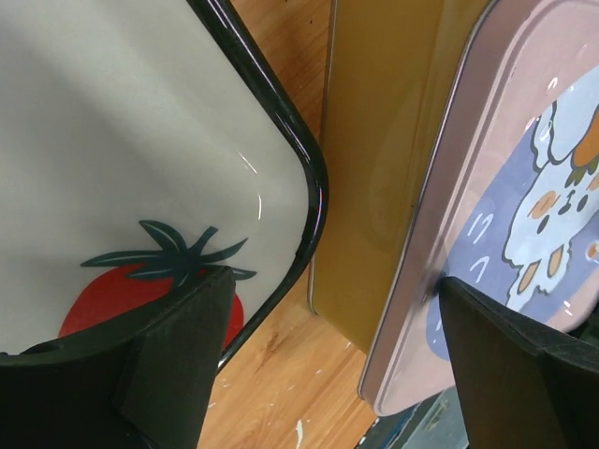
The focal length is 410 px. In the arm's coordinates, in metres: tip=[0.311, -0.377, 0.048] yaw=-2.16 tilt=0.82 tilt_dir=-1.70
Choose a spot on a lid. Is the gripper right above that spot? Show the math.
Lid: pixel (581, 79)
Spot straight below the gripper: (303, 257)
Offset right in the image ≈ 0.066 m
Offset up in the image ≈ 0.069 m
Image right, in the arm's axes = (cos(yaw), sin(yaw)) = (cos(-2.16), sin(-2.16)) = (-0.556, -0.831)
Image up, in the arm's axes = (-sin(yaw), cos(yaw)) = (0.831, -0.556)
Move = offset right × image right + offset up × image up = 0.066 × (-0.556, -0.831) + 0.069 × (0.831, -0.556) = (0.021, -0.093) m
Goal = tip + move = (0.311, -0.377) + (0.021, -0.093) = (0.332, -0.470) m
Distance to move = √(0.021² + (-0.093)²) = 0.095 m
Lined up (within 0.02 m)? 0.095 ≥ 0.02, so no
